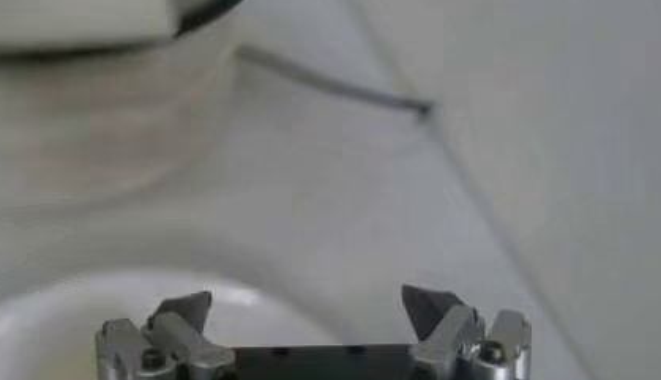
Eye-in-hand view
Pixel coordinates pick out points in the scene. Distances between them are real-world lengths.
Question: Distance from the spot at (204, 190) to the spot at (48, 316)?
Answer: 0.126 meters or so.

Question: For this image, determine the depth of the spot at (199, 194).
Answer: Depth: 0.359 meters.

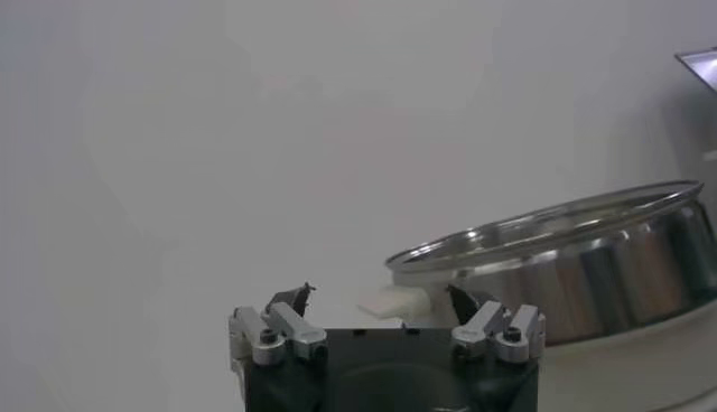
Question: Distance from the spot at (524, 25) to the spot at (347, 109)?
Answer: 0.485 meters or so.

Question: For this image, determine the depth of the spot at (38, 329).
Answer: Depth: 0.499 meters.

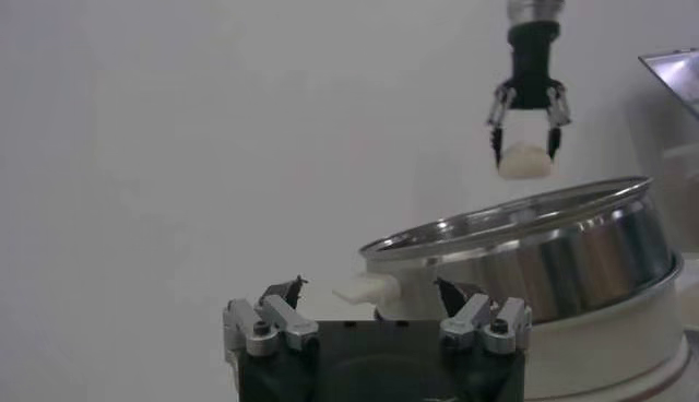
Question: Distance from the spot at (425, 169) to the spot at (646, 237)?
Answer: 0.482 meters or so.

Question: For this image, determine the depth of the spot at (74, 181).
Answer: Depth: 0.529 meters.

